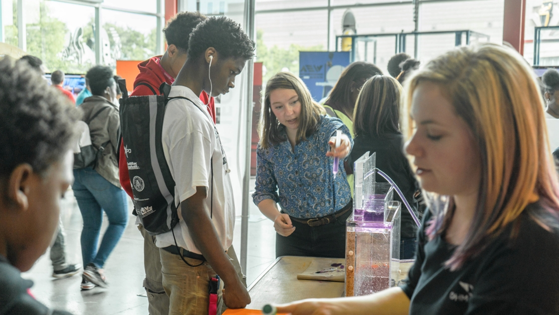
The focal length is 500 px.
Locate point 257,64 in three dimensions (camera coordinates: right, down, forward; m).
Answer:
(-0.28, -1.20, 6.48)

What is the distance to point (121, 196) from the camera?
3.56m

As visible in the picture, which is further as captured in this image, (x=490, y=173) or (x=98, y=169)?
(x=98, y=169)

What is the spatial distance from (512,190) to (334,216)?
1.46 meters

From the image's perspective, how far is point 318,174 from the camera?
86.1 inches

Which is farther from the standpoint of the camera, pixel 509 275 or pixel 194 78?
pixel 194 78

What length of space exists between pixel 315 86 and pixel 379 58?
2293 mm

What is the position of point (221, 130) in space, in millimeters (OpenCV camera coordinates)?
(-423, -195, 3641)

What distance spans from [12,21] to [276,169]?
294 inches

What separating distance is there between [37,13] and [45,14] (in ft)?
0.45

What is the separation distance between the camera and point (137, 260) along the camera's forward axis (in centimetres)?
451

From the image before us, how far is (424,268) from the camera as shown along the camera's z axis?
3.04ft

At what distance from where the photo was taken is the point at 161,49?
10.8m

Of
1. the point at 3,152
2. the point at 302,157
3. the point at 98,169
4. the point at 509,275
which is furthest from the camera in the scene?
the point at 98,169

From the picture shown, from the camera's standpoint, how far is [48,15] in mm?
8352

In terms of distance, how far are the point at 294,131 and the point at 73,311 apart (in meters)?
2.04

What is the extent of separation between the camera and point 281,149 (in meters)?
2.28

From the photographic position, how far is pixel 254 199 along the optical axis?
231 centimetres

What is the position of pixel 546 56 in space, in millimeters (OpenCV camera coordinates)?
(4100, -1556, 7711)

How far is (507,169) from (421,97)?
177 millimetres

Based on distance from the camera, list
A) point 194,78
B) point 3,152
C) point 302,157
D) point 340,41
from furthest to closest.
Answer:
1. point 340,41
2. point 302,157
3. point 194,78
4. point 3,152

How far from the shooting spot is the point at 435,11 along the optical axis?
9336mm

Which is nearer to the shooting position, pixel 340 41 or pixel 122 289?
pixel 122 289
